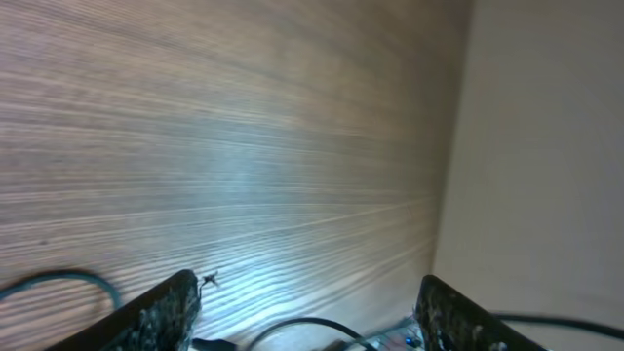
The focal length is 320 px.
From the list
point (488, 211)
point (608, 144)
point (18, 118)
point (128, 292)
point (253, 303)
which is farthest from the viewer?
point (488, 211)

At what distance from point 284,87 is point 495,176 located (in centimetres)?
57.2

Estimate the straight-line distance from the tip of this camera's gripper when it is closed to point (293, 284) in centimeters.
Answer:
33.5

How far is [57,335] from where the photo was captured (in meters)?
0.226

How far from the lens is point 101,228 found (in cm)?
23.6

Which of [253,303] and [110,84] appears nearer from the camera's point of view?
[110,84]

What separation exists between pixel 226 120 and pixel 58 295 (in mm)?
187

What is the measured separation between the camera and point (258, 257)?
0.359 m

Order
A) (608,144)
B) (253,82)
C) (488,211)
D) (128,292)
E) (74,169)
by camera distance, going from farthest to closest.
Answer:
(488,211)
(608,144)
(253,82)
(128,292)
(74,169)

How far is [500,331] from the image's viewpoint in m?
0.061

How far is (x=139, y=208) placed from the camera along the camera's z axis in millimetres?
254

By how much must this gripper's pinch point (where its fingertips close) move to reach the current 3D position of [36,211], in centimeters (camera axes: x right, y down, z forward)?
(-18.1, -1.1, 11.1)

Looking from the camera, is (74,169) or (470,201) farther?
(470,201)

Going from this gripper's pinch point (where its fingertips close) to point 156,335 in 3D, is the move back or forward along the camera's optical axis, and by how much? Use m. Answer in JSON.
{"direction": "back", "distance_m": 0.021}

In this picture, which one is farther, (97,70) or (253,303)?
(253,303)

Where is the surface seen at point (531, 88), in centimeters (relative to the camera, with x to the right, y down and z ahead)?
(45.2, -18.2, 64.5)

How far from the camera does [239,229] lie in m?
0.332

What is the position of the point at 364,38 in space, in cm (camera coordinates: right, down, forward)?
(7.1, -19.0, 43.3)

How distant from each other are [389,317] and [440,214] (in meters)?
0.280

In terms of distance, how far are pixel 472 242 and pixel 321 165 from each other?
518 millimetres

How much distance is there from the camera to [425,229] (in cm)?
72.3

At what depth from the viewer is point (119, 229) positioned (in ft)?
0.805

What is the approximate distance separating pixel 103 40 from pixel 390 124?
0.411 meters

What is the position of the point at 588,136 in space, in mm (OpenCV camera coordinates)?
(521, -77, 591)

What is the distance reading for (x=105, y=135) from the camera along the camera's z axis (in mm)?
228

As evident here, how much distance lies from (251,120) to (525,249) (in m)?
0.656

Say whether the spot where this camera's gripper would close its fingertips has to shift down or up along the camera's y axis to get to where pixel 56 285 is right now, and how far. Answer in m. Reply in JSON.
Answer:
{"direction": "down", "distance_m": 0.043}
